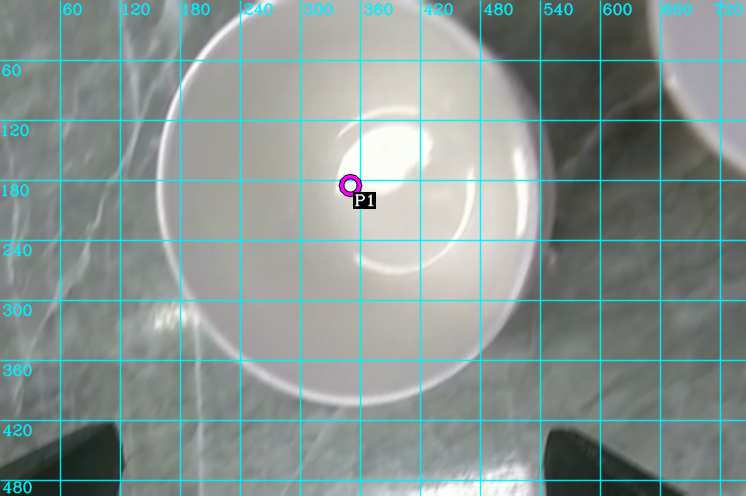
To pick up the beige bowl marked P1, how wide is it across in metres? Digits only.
0.114
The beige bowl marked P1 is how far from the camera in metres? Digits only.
0.258
